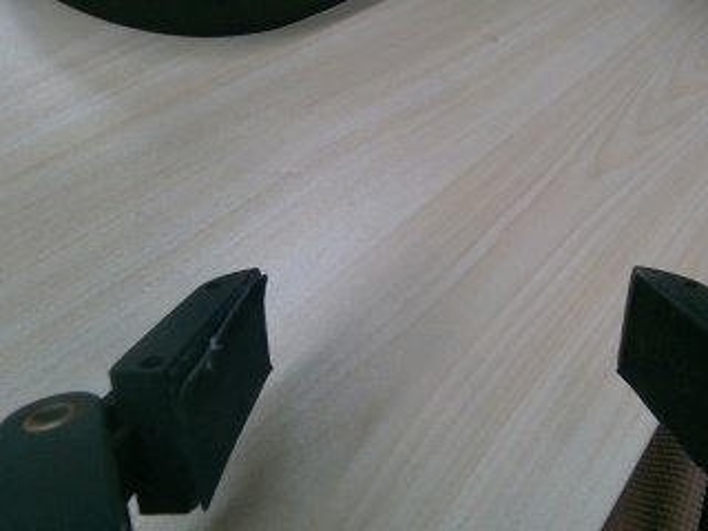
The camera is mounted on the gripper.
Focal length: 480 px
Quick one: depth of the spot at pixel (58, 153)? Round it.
15 cm
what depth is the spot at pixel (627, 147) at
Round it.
21 cm
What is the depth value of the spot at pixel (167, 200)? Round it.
15 cm
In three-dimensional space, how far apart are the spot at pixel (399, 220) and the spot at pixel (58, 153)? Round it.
11 cm
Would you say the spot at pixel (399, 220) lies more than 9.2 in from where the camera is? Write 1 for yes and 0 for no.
0
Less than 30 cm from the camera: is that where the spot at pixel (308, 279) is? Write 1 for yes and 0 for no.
1
